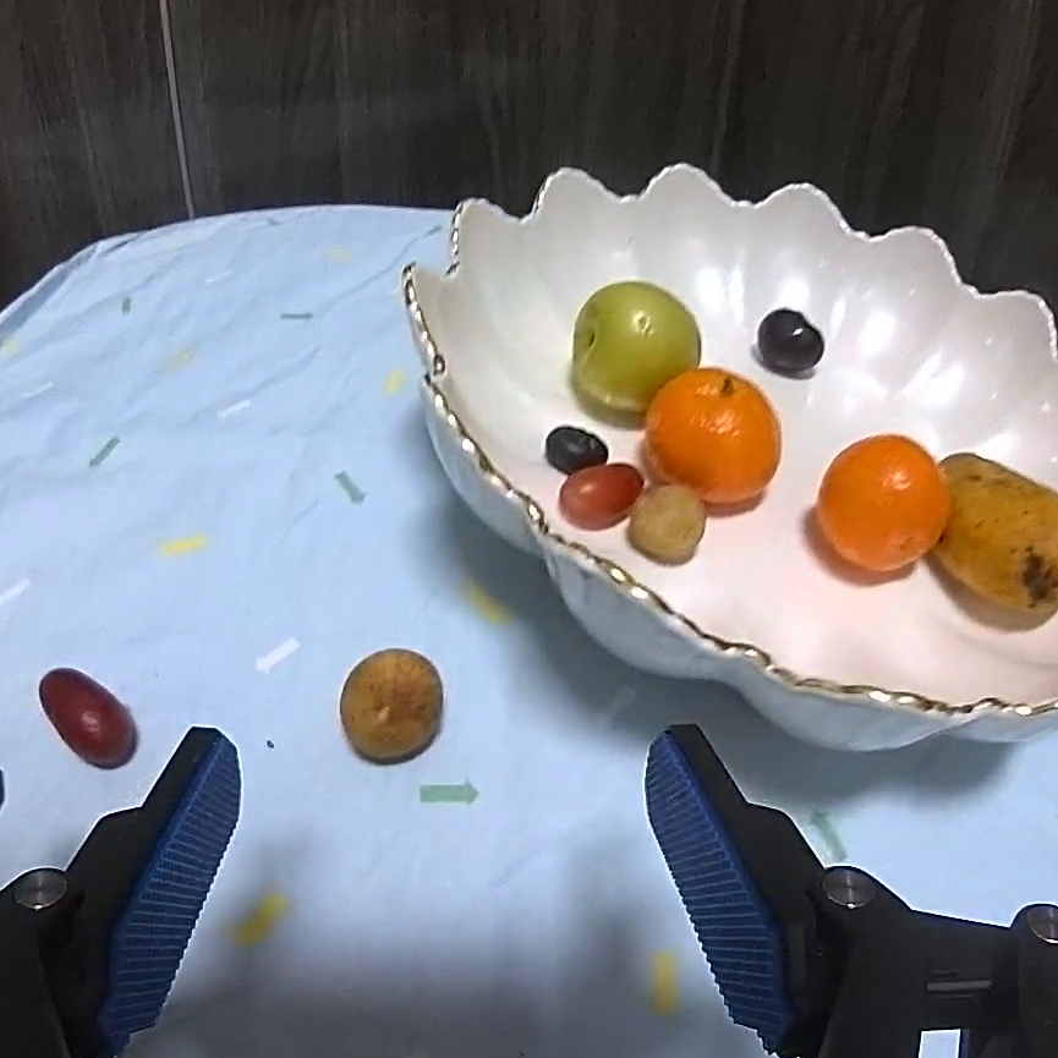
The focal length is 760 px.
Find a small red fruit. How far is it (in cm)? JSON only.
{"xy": [601, 493], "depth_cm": 23.0}
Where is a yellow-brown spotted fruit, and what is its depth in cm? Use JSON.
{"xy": [1012, 530], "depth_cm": 18.8}
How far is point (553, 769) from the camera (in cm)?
18.8
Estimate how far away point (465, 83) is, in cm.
46.4
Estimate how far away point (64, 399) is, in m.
0.289
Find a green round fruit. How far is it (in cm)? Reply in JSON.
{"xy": [632, 345], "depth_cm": 24.9}
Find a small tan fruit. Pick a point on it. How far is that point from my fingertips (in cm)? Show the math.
Where the fingertips would meet: pixel (448, 745), depth ≈ 12.9 cm
Small tan fruit: pixel (665, 522), depth ≈ 21.9 cm
Ahead = object depth - fingertip depth = 21.9 - 12.9 = 9.0 cm
Right of the fingertips ≈ 6.6 cm
Down from the fingertips ≈ -4.1 cm
Total distance = √(ahead² + right² + down²) = √(9.0² + 6.6² + (-4.1)²) = 11.9 cm
